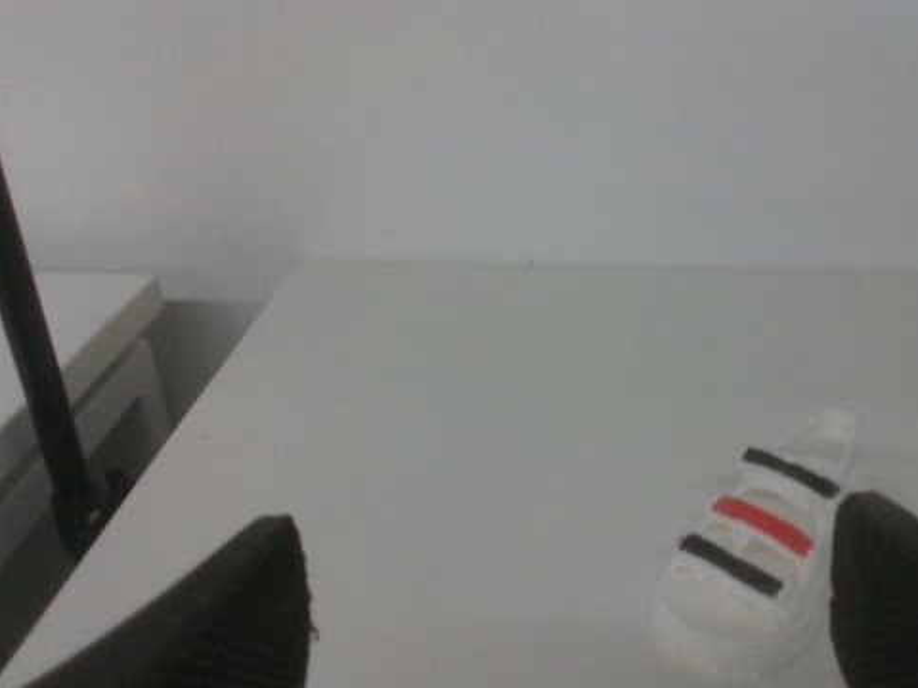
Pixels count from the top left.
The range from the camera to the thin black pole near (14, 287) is 43.4cm.
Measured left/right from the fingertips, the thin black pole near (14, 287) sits 27.0cm to the left.
